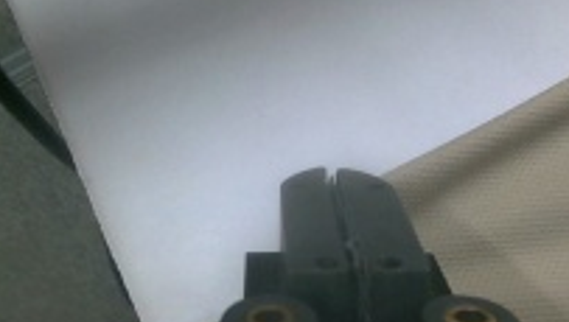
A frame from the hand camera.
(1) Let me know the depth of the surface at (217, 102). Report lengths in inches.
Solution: 6.1
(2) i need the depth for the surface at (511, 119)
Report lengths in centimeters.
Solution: 12.3
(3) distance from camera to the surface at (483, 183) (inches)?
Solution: 4.6
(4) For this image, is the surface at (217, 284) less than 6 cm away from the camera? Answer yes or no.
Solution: No.
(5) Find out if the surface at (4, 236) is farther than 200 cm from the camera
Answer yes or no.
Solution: No.
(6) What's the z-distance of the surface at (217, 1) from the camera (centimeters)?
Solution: 17.2
